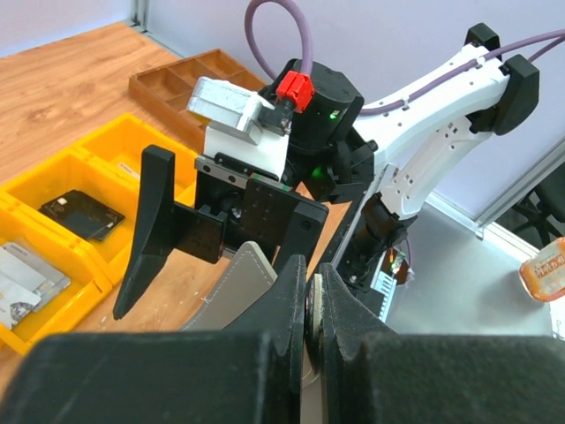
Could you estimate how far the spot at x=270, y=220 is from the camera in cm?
It's about 27.9 centimeters away.

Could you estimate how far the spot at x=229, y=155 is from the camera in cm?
It's about 27.6 centimeters away.

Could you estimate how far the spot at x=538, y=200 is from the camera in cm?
It's about 225.3 centimeters away.

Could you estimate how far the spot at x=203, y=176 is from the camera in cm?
It's about 29.2 centimeters away.

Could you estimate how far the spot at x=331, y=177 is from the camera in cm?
It's about 36.7 centimeters away.

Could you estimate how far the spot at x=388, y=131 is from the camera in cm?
It's about 39.4 centimeters away.

